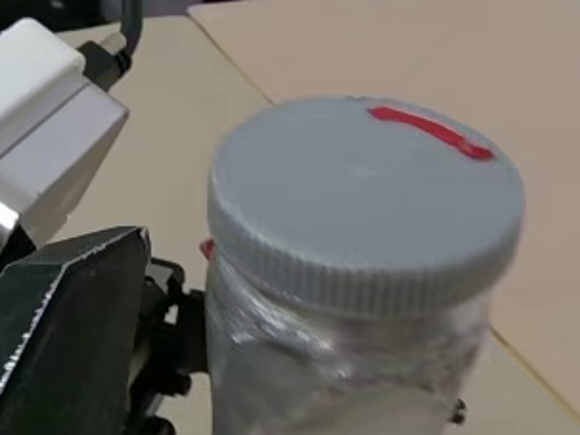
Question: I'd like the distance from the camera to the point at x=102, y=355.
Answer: 8.6 centimeters

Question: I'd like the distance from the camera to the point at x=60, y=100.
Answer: 13.3 centimeters

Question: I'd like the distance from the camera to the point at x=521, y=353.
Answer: 35.7 centimeters

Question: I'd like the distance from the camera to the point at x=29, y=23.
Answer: 13.4 centimeters

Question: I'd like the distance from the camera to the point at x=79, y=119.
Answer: 13.4 centimeters

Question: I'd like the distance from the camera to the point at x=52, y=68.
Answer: 13.2 centimeters

